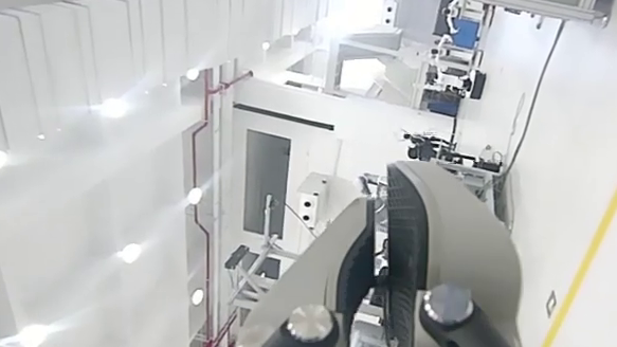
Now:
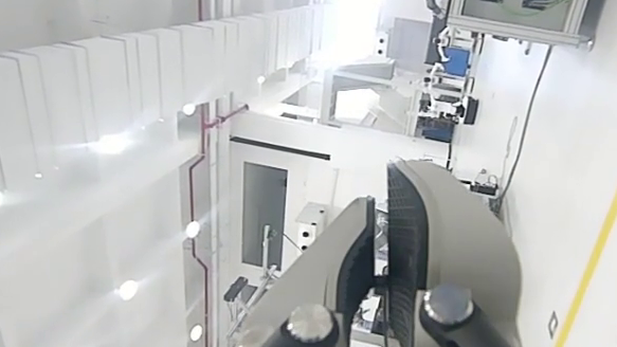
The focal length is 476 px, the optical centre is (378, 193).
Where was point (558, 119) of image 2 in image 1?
[567, 96]
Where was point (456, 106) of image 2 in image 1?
[463, 79]
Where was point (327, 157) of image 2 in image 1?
[331, 127]
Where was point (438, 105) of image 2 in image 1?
[445, 78]
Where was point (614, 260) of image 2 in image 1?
out of view
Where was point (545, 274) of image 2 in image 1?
[546, 253]
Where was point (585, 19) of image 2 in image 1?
out of view
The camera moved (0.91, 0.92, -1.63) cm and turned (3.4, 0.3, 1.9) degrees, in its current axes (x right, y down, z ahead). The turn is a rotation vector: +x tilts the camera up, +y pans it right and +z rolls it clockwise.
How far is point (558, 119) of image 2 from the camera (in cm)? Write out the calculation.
In image 1: (567, 96)
Lens distortion: small
Corrected for the turn = (567, 96) rotated by (-3.4, -0.3, -1.9) degrees = (559, 119)
Disparity in x = 559 - 558 = 1 px, too small to triangulate
Depth ≈ 345.6 cm
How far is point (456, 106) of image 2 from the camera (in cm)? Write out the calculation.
In image 1: (463, 79)
Lens distortion: small
Corrected for the turn = (463, 79) rotated by (-3.4, -0.3, -1.9) degrees = (456, 106)
Disparity in x = 456 - 456 = 0 px, too small to triangulate
Depth ≈ 874.5 cm
